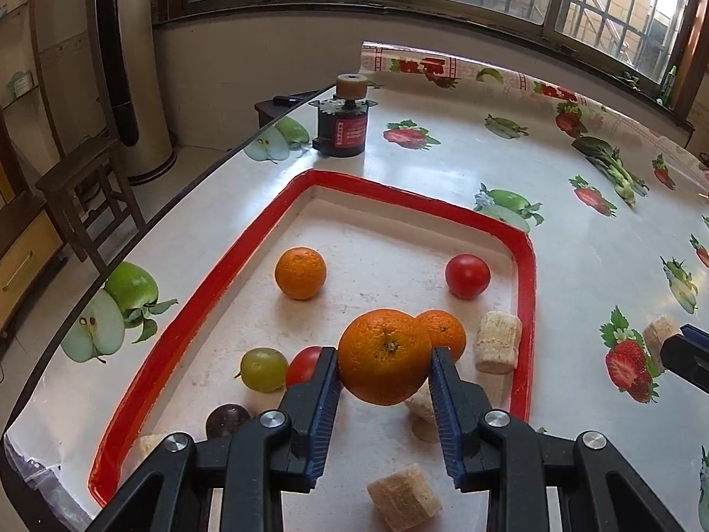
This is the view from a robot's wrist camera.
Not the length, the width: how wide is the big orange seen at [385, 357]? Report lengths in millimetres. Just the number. 33
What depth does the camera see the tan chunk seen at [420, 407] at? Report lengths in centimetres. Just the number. 16.5
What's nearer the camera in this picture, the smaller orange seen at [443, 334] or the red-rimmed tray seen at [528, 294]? smaller orange
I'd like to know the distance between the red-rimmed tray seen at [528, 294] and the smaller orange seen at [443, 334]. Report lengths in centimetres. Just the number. 8.2
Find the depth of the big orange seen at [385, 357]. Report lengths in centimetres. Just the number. 10.8
